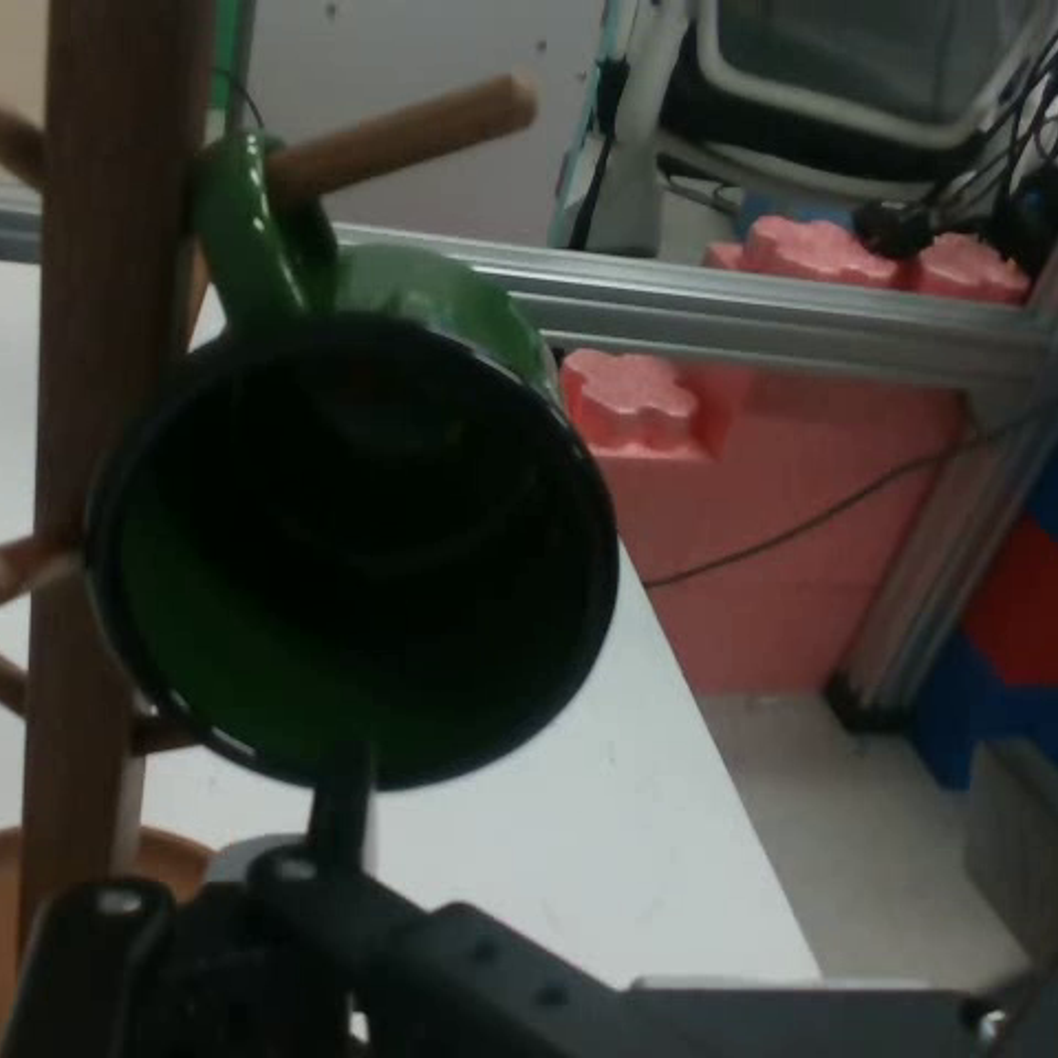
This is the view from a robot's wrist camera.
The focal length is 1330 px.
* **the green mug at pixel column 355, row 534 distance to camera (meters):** 0.31
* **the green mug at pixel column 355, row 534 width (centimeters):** 8
